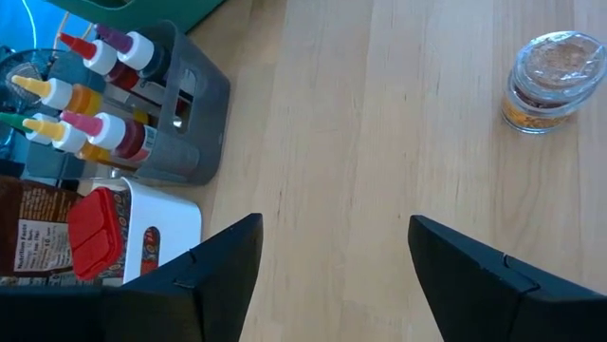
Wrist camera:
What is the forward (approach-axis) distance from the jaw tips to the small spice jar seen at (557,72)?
About 6.7 cm.

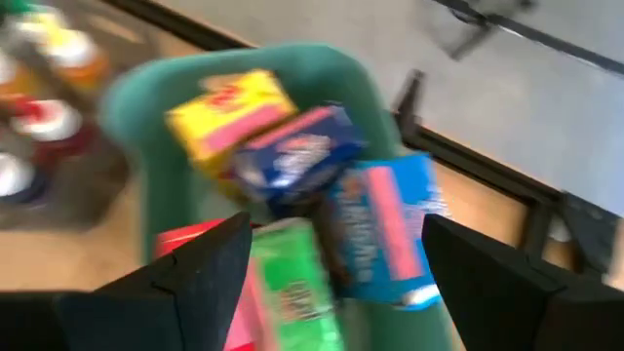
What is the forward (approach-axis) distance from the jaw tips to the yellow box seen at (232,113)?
About 10.7 cm.

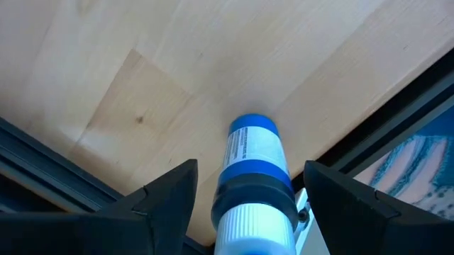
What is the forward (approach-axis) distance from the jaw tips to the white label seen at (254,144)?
About 0.7 cm.

